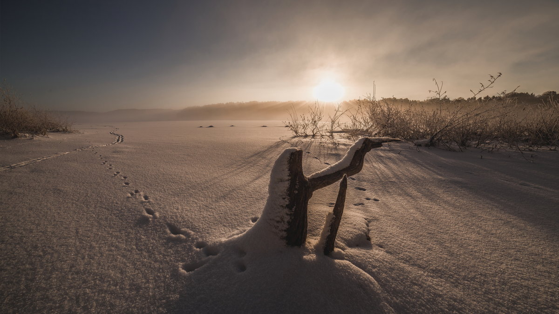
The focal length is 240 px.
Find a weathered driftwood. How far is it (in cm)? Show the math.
Position in the image: (315, 183)
Endpoints: (284, 239), (365, 137)
Size in pixels = √((365 − 284)² + (239 − 137)²) = 130 px
True size ≈ 60.0 cm
Distance = focal length × true size / size in pixels = 240 × 60.0 / 130 = 110.8 cm
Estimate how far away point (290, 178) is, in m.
1.055
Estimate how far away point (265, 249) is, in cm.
108.5
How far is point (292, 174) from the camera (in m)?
1.059
